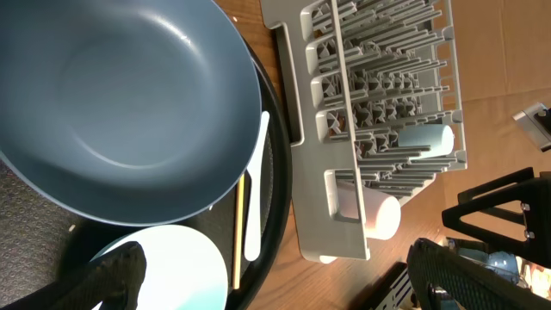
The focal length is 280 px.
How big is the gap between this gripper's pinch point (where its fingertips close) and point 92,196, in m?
0.17

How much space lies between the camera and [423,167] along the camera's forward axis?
0.61 metres

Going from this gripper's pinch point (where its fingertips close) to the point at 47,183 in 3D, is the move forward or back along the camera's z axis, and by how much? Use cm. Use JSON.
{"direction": "forward", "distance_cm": 7.7}

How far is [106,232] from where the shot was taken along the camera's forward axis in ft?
0.74

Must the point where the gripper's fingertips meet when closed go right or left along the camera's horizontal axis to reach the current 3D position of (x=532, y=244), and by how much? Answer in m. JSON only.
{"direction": "right", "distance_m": 0.196}

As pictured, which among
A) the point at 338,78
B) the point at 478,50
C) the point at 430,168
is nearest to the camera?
the point at 338,78

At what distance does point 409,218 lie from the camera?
660mm

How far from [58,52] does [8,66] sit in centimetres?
3.5

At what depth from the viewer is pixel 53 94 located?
0.666 feet

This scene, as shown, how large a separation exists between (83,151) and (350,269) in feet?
1.40

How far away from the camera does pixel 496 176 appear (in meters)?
0.75

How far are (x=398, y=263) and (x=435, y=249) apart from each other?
0.60 meters

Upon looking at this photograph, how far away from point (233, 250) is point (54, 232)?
16.2 cm

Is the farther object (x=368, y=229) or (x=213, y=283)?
(x=368, y=229)

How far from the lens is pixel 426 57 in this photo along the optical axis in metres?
0.64

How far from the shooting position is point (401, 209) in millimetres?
630

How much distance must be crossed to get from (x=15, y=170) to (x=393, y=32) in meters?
0.55

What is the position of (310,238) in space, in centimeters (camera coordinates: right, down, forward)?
(4.3, 11.1, 37.2)

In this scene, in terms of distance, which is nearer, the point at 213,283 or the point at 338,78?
the point at 213,283

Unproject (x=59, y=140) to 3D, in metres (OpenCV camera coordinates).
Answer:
(-0.160, -0.010, 0.203)

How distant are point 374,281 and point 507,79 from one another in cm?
61.3

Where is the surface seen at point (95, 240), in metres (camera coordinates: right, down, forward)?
(-0.145, 0.068, 0.219)

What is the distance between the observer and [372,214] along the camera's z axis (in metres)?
0.34

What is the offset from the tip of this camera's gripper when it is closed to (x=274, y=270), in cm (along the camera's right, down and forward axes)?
(-0.4, 11.4, 26.0)

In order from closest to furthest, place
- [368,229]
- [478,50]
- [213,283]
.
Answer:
[213,283] < [368,229] < [478,50]

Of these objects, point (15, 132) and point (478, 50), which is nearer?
point (15, 132)

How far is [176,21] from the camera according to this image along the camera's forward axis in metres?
0.26
